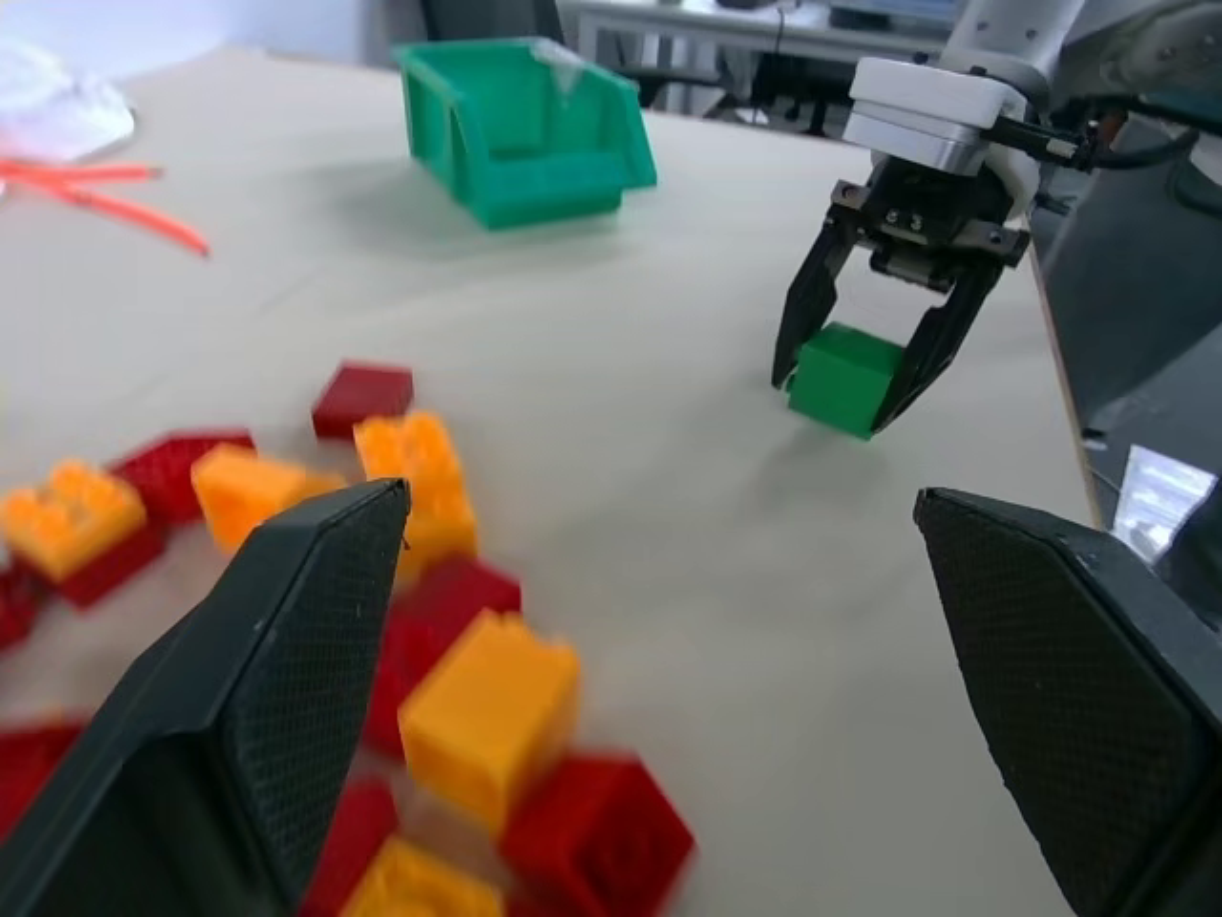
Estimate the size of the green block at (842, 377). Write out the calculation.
Physical size ≈ 4.4 cm
Endpoints: (825, 422), (860, 331)
Size in the image = sqrt((860 - 825)^2 + (422 - 331)^2) = 97 px
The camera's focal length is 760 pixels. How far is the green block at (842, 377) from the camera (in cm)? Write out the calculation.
Distance = focal length * physical size / size in the image = 760 * 4.4 / 97 = 34.5 cm
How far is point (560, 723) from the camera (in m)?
0.19
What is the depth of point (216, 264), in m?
0.43
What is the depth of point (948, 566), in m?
0.10
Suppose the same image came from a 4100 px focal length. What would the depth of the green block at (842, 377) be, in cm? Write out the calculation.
Distance = focal length * physical size / size in the image = 4100 * 4.4 / 97 = 186.0 cm
